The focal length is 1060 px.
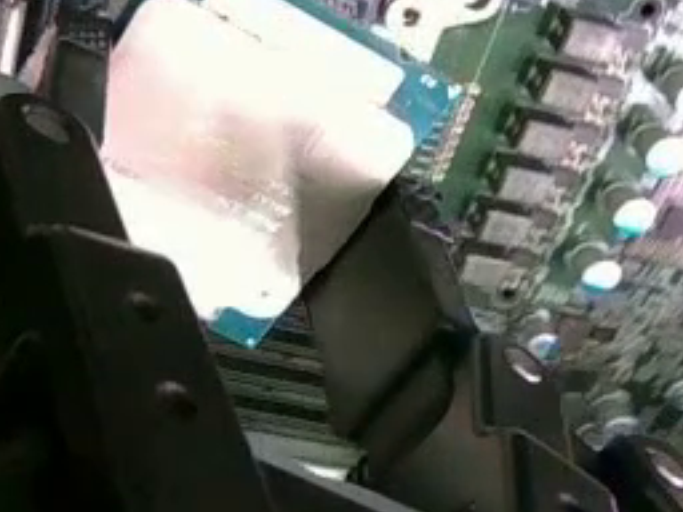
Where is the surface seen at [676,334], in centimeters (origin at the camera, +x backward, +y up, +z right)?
(-25.0, -1.7, 7.2)

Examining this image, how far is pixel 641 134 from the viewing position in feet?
0.71

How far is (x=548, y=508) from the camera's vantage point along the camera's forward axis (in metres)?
0.10

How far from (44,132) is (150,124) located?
34 mm

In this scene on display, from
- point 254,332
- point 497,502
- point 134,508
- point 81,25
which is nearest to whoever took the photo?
point 134,508

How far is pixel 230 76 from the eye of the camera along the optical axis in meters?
0.14

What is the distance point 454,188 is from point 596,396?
0.07m

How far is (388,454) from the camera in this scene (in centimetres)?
12.6

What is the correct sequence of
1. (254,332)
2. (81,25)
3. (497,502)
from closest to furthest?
(497,502), (81,25), (254,332)

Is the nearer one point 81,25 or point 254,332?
point 81,25

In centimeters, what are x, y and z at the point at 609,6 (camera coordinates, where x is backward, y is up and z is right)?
(-20.5, 4.6, 4.9)

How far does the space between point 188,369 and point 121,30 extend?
6.6cm

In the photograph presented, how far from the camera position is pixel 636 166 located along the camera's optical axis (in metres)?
0.22

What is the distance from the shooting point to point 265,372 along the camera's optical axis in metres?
0.24

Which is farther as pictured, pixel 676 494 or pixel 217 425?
pixel 676 494

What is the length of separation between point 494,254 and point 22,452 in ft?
0.53

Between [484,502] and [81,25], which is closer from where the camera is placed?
[484,502]

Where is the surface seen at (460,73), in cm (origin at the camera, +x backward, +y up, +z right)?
(-20.8, 3.5, 2.2)

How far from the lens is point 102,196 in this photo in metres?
0.10

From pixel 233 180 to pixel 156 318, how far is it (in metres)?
0.06

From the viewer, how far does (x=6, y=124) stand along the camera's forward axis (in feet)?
0.34

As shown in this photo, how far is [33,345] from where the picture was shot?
0.272ft
